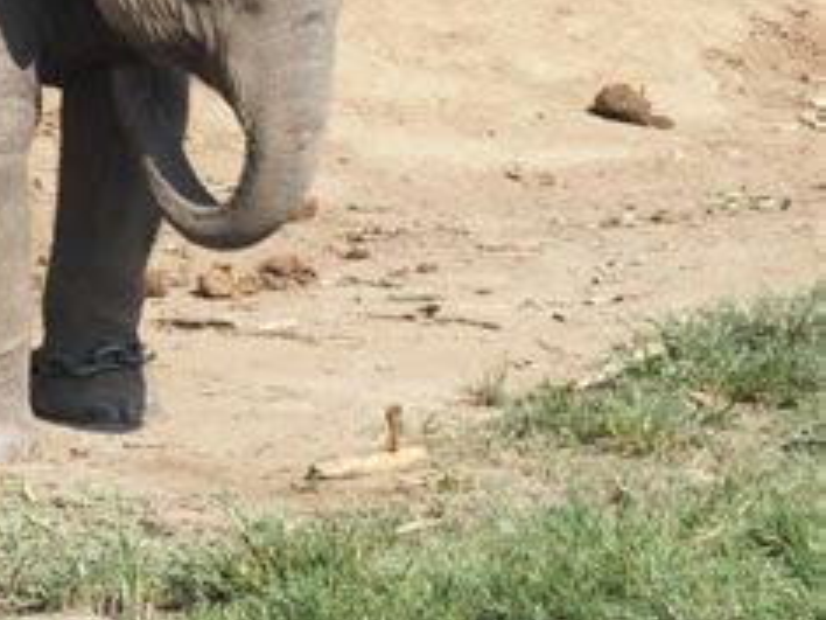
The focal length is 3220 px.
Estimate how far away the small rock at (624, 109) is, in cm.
1003.1
